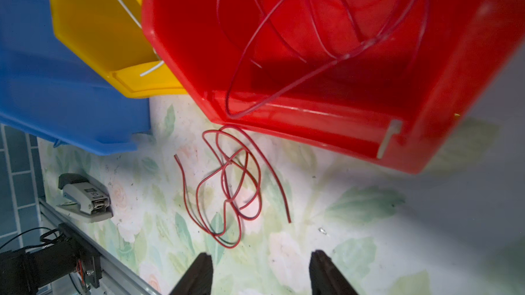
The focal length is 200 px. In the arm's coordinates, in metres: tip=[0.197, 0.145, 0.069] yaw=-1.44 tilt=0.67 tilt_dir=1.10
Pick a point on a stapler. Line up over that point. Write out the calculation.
Stapler: at (87, 206)
Where the gripper would land: (300, 215)
Offset right in the picture: about -0.329 m
Offset up in the picture: about -0.056 m (as if seen from straight overhead; perspective puts the point's pixel above the landing spot)
Picture right, in the arm's axes = (cos(yaw), sin(yaw)) = (cos(-1.44), sin(-1.44)) = (0.130, -0.991)
Picture up, in the arm's axes = (-sin(yaw), cos(yaw)) = (0.991, 0.130)
Move = offset right * picture right + offset up * picture up = -0.329 * (0.130, -0.991) + (-0.056) * (0.991, 0.130) = (-0.098, 0.319) m
Target = tip + move = (0.197, 0.145) + (-0.098, 0.319) = (0.099, 0.464) m
Distance to move = sqrt((-0.098)^2 + 0.319^2) = 0.334 m
Lined up already (within 0.02 m)? 0.334 >= 0.02, so no
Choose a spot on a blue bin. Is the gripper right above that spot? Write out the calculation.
Blue bin: at (46, 92)
Where the gripper would land: (300, 215)
Offset right in the picture: about -0.170 m
Offset up in the picture: about 0.083 m
Picture right, in the arm's axes = (cos(yaw), sin(yaw)) = (cos(-1.44), sin(-1.44)) = (0.130, -0.991)
Picture up, in the arm's axes = (-sin(yaw), cos(yaw)) = (0.991, 0.130)
Move = offset right * picture right + offset up * picture up = -0.170 * (0.130, -0.991) + 0.083 * (0.991, 0.130) = (0.060, 0.179) m
Target = tip + move = (0.197, 0.145) + (0.060, 0.179) = (0.257, 0.324) m
Distance to move = sqrt(0.060^2 + 0.179^2) = 0.189 m
Lined up (within 0.02 m)? 0.189 >= 0.02, so no
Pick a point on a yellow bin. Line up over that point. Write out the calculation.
Yellow bin: at (95, 27)
Where the gripper would land: (300, 215)
Offset right in the picture: about -0.156 m
Offset up in the picture: about 0.134 m
Picture right, in the arm's axes = (cos(yaw), sin(yaw)) = (cos(-1.44), sin(-1.44)) = (0.130, -0.991)
Picture up, in the arm's axes = (-sin(yaw), cos(yaw)) = (0.991, 0.130)
Move = offset right * picture right + offset up * picture up = -0.156 * (0.130, -0.991) + 0.134 * (0.991, 0.130) = (0.113, 0.172) m
Target = tip + move = (0.197, 0.145) + (0.113, 0.172) = (0.310, 0.317) m
Distance to move = sqrt(0.113^2 + 0.172^2) = 0.206 m
Lined up already (within 0.02 m)? 0.206 >= 0.02, so no
